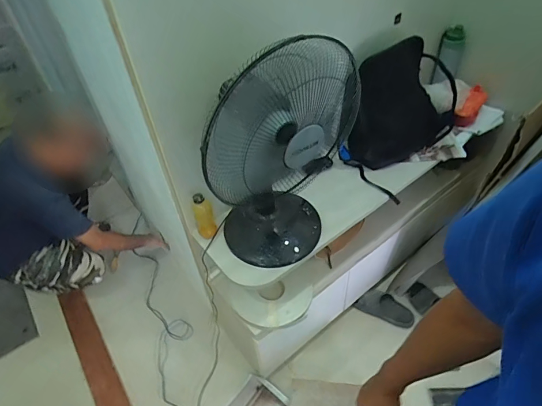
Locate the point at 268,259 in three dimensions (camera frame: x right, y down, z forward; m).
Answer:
(-0.006, 0.158, 1.046)

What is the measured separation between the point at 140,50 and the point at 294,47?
50.8 cm

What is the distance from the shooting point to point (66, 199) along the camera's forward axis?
1389mm

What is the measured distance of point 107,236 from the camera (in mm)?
1473

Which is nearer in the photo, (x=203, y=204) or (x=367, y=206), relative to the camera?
(x=203, y=204)

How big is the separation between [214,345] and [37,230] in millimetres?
826

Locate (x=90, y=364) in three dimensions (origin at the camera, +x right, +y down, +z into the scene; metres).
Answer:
(-0.713, 0.638, 1.474)

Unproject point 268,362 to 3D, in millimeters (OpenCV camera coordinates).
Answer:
(-8, 603, 1408)

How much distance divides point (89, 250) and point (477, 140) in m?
1.544

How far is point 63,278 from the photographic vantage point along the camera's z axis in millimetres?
1483

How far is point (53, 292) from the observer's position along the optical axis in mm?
1669

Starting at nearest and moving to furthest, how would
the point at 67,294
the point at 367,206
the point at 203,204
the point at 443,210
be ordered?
the point at 203,204 < the point at 367,206 < the point at 443,210 < the point at 67,294

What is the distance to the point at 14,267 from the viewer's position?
4.973ft

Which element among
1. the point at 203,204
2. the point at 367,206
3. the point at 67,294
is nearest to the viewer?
the point at 203,204

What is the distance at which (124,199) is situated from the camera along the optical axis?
214.0cm

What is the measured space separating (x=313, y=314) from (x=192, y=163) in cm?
83.9

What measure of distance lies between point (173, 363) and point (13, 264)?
76.0 cm

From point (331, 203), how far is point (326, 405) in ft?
2.034

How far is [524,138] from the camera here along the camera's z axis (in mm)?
1049

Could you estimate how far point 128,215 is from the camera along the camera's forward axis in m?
2.055

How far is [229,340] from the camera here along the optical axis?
59.48 inches

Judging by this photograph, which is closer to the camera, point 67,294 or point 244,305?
point 244,305

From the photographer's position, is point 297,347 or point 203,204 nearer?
point 203,204
